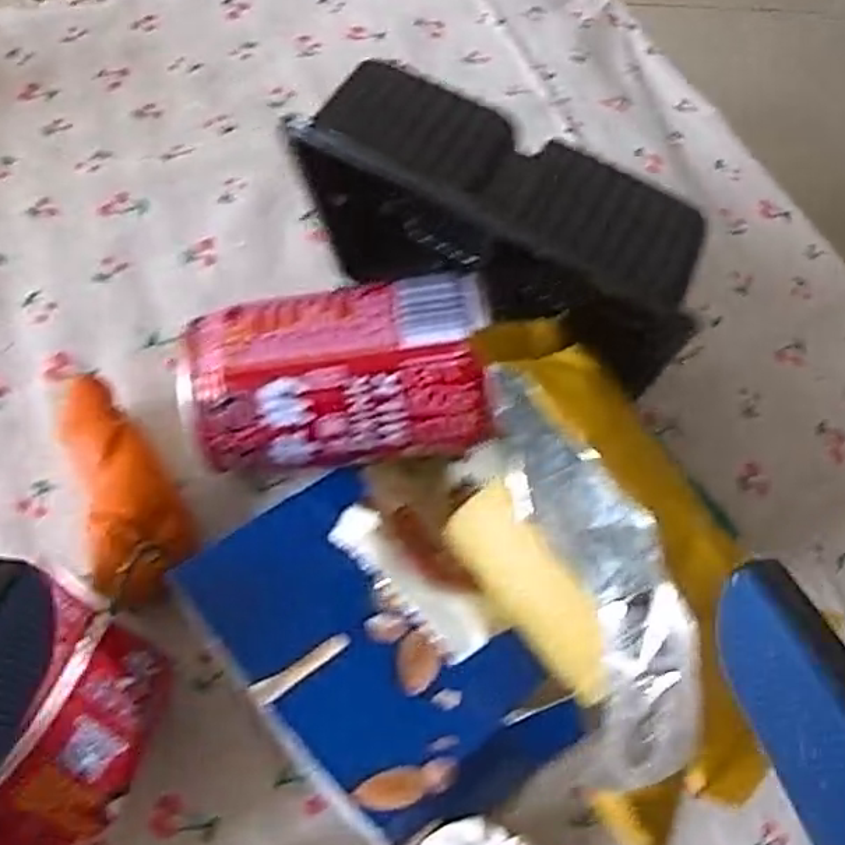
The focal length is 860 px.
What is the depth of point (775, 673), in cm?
9.3
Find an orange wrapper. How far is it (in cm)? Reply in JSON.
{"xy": [127, 479], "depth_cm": 23.8}
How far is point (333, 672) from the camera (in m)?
0.21
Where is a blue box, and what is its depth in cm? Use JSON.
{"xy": [365, 717], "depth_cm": 20.6}
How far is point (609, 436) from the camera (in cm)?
18.8
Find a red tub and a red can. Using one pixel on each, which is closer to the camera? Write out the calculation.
Red tub: at (85, 731), depth ~ 18.6 cm
Red can: at (337, 375), depth ~ 22.8 cm
Compare the depths: 18.6 < 22.8
Answer: red tub
